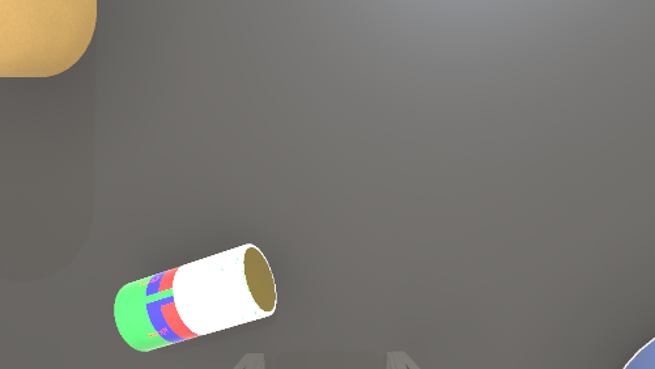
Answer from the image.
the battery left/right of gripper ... left
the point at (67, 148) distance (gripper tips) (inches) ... 5
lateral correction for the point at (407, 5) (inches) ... 1 right
